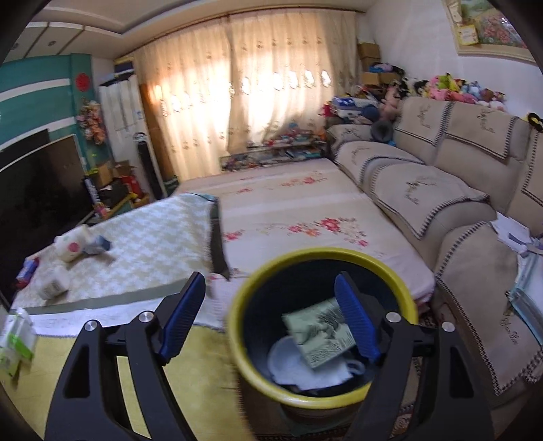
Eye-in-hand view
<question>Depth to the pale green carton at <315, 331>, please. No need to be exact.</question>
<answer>29 cm</answer>
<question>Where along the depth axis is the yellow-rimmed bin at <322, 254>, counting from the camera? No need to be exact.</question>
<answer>31 cm</answer>
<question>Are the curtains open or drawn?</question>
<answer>The curtains are drawn across the window.</answer>
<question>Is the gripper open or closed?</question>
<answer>The gripper is open.</answer>
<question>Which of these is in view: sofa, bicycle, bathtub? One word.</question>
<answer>Sofa</answer>
